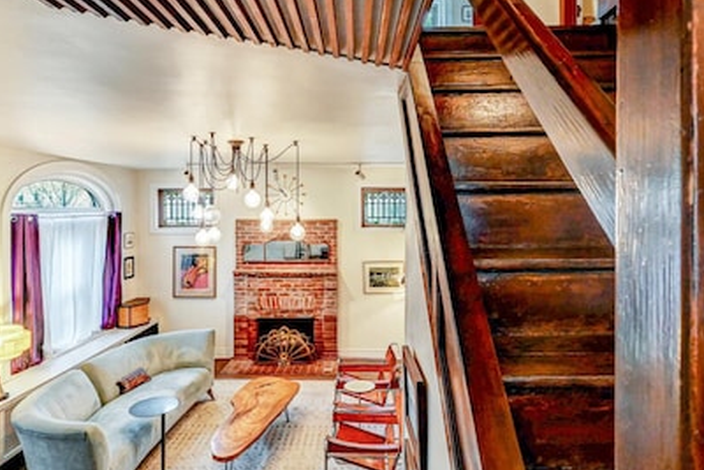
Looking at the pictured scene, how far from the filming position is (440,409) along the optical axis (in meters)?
1.41

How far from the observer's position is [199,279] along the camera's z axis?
7.58 metres

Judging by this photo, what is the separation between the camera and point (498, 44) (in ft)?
4.01

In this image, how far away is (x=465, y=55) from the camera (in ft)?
7.76

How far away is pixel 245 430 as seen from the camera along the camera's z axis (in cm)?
465

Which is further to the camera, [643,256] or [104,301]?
[104,301]

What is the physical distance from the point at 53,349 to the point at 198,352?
5.32 ft

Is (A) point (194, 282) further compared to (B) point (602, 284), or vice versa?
(A) point (194, 282)

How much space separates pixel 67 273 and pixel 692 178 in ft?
22.5

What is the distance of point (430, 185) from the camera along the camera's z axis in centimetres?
133

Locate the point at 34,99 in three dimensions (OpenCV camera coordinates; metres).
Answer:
(-1.79, -0.77, 2.69)

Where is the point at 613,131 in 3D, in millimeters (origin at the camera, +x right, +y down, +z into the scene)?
(303, -122, 566)

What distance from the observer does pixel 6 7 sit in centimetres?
152

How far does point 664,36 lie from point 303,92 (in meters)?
2.42

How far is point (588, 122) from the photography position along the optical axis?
59 centimetres

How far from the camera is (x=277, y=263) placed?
751 cm

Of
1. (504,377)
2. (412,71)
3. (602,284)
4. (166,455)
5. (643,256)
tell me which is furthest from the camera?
(166,455)

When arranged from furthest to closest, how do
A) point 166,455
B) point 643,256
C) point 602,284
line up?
1. point 166,455
2. point 602,284
3. point 643,256

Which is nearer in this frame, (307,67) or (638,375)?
(638,375)

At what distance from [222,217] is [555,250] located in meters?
6.47

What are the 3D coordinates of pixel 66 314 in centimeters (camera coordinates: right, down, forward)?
(-349, 94, 605)

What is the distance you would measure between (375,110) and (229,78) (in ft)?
3.51

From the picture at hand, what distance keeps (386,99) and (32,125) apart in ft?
8.81
